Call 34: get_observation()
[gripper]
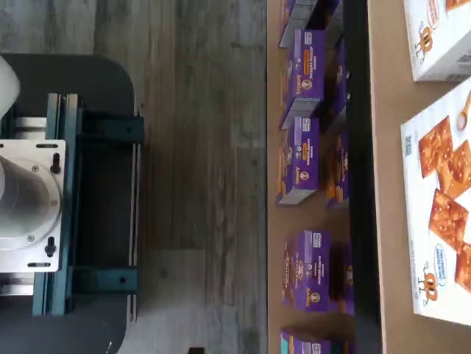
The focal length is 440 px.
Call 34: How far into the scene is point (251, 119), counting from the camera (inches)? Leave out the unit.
42.3
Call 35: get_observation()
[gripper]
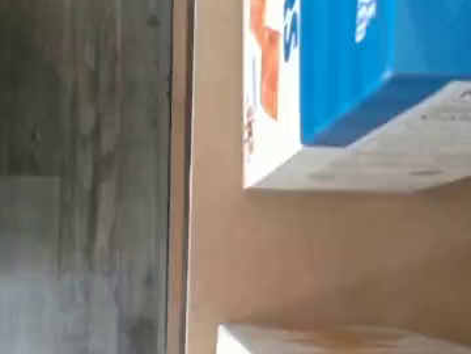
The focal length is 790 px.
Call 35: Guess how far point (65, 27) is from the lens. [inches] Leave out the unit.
41.4
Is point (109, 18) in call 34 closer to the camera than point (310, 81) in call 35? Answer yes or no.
No.
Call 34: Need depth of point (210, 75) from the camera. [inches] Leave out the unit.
42.9
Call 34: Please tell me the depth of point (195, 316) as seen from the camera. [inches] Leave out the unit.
39.3
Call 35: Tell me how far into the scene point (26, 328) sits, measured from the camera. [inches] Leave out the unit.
39.4
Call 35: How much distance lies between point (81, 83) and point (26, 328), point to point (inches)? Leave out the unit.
12.4
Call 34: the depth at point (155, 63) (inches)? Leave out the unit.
42.8
